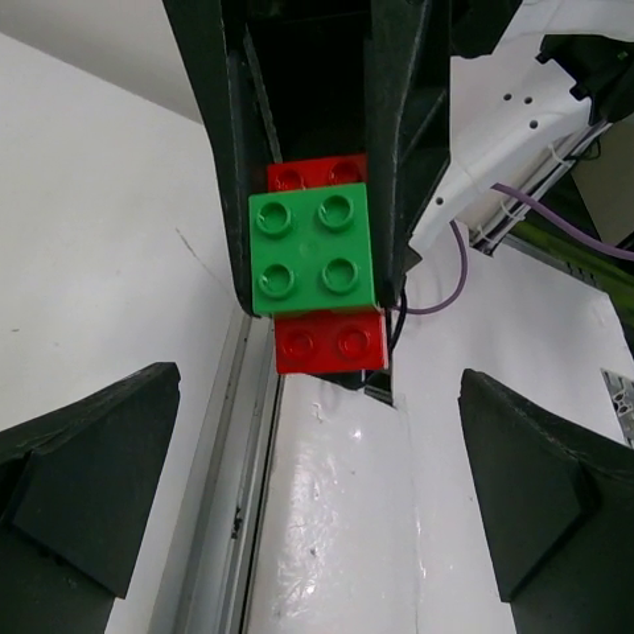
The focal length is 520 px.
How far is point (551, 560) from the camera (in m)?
0.086
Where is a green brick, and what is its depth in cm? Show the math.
Location: (308, 234)
Edges: (304, 191), (314, 309)
Apparent span = √((314 - 304)² + (309 - 191)²) = 118 px
True span ≈ 3.0 cm
Distance from the camera = focal length · true span / apparent span = 520 · 3.0 / 118 = 13.2 cm
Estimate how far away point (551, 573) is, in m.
0.086
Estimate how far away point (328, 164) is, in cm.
14.0
